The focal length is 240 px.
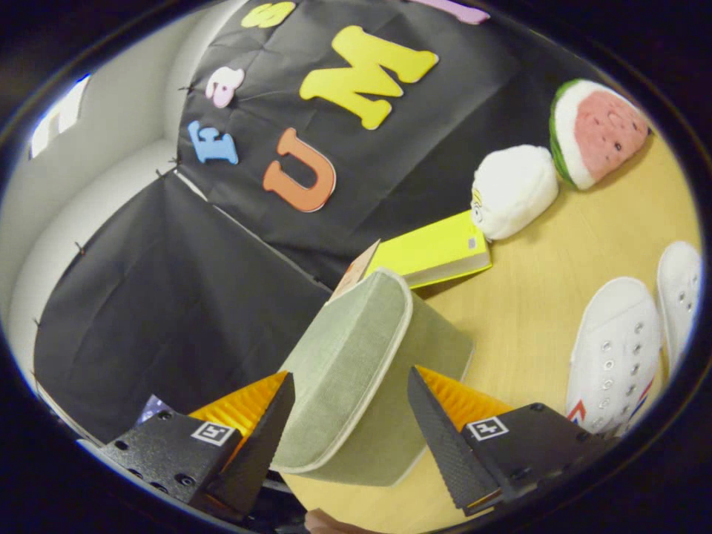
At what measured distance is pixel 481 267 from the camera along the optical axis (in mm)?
345

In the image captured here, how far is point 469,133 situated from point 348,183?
40.6cm

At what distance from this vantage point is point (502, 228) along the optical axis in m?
0.320

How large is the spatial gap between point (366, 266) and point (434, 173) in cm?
34.8

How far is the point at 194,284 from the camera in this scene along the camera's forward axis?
0.885 m

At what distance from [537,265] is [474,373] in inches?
7.02

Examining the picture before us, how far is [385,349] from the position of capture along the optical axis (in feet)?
0.624

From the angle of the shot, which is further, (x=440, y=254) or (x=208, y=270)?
(x=208, y=270)

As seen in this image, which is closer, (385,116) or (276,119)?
(385,116)

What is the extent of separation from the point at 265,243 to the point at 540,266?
1042 mm

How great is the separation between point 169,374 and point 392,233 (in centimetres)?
115.1

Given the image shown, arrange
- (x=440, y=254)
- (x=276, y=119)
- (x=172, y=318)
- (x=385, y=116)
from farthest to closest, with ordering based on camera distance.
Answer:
(x=172, y=318) → (x=276, y=119) → (x=385, y=116) → (x=440, y=254)

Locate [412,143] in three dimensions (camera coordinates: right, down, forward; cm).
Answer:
(15.2, -37.7, 54.2)

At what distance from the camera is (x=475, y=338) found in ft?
0.842

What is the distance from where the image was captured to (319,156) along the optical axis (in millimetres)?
680

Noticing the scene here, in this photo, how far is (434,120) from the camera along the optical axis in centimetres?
46.6

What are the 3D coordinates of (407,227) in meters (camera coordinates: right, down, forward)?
(0.164, -0.145, 0.740)

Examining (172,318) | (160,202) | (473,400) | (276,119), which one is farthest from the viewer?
(160,202)

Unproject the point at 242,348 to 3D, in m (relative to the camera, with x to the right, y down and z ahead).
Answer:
(-0.478, 0.395, 0.875)

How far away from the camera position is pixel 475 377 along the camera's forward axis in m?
0.206

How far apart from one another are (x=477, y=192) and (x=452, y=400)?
36.4 centimetres

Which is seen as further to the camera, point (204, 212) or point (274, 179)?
point (204, 212)

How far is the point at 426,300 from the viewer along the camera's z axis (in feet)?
1.431
